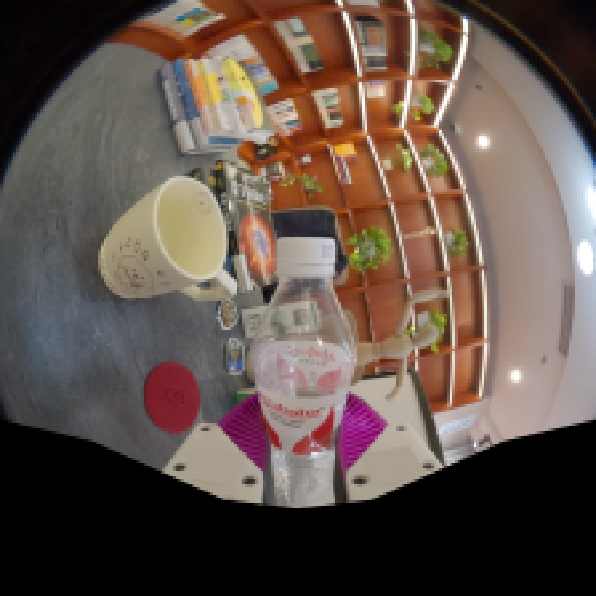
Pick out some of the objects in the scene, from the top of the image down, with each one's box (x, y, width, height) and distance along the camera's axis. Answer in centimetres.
wooden bookshelf: [112, 0, 378, 412]; 203.2 cm
book: [311, 88, 32, 40]; 152.0 cm
green potted plant: [420, 144, 30, 34]; 172.7 cm
green potted plant: [383, 144, 29, 26]; 182.6 cm
book: [213, 160, 64, 127]; 38.3 cm
green potted plant: [282, 173, 40, 24]; 215.5 cm
white mug: [98, 176, 139, 125]; 20.6 cm
green potted plant: [346, 226, 45, 45]; 205.0 cm
green potted plant: [444, 229, 24, 26]; 184.1 cm
green potted plant: [404, 309, 43, 45]; 188.4 cm
red round coaster: [144, 362, 56, 72]; 22.0 cm

